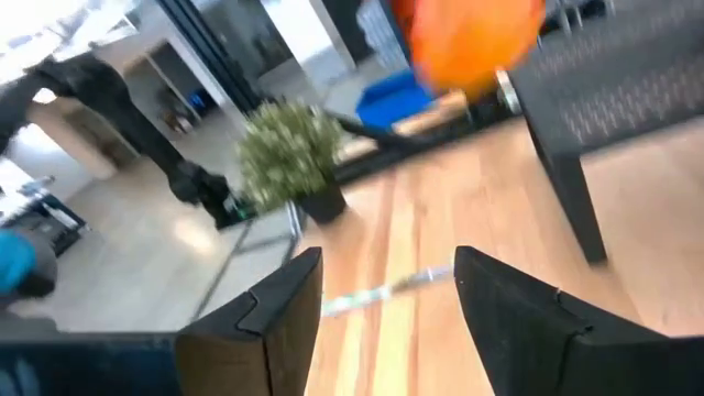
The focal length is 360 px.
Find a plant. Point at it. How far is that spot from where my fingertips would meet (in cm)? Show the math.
Where the fingertips would meet: pixel (387, 260), depth: about 10.9 cm
Plant: pixel (289, 144), depth: about 50.5 cm
Ahead = object depth - fingertip depth = 50.5 - 10.9 = 39.6 cm
Right of the fingertips: about -10.0 cm
Down from the fingertips: about -9.6 cm
Distance = sqrt(ahead^2 + right^2 + down^2) = sqrt(39.6^2 + (-10.0)^2 + (-9.6)^2) = 42.0 cm
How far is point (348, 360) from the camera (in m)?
0.387
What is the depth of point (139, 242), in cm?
403.8
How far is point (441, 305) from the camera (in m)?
0.379
